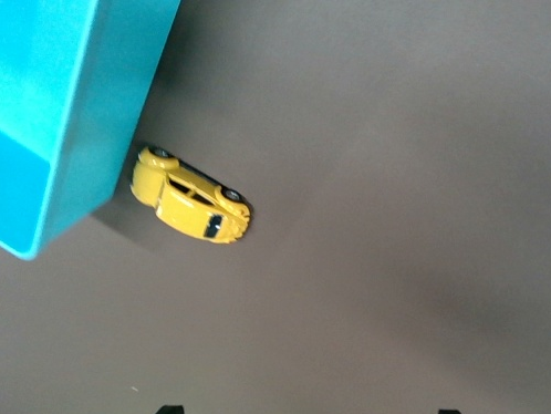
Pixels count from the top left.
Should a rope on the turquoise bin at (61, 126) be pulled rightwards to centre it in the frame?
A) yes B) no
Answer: A) yes
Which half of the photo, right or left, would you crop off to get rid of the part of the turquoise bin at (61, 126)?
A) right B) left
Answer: B) left
